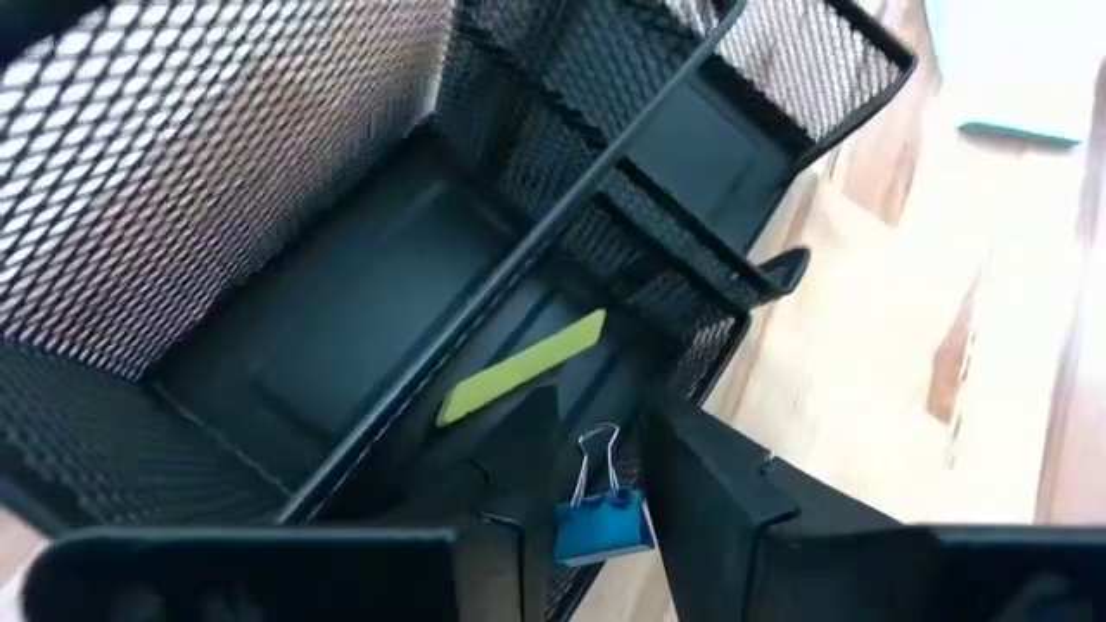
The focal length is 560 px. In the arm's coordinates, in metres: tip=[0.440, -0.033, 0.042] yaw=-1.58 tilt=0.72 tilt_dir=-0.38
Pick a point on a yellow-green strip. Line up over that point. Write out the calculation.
Yellow-green strip: at (517, 367)
Where the gripper would land: (537, 439)
Gap right in the picture: about -0.007 m
Gap up in the picture: about 0.019 m
Picture right, in the arm's axes = (cos(yaw), sin(yaw)) = (cos(-1.58), sin(-1.58)) = (-0.009, -1.000)
Picture up, in the arm's axes = (-sin(yaw), cos(yaw)) = (1.000, -0.009)
Move = gap right * picture right + gap up * picture up = -0.007 * (-0.009, -1.000) + 0.019 * (1.000, -0.009) = (0.019, 0.007) m
New position = tip + move = (0.440, -0.033) + (0.019, 0.007) = (0.459, -0.026) m
Length of the move = sqrt(0.019^2 + 0.007^2) = 0.02025 m
Lined up to begin with (within 0.02 m)? 0.02025 >= 0.02, so no
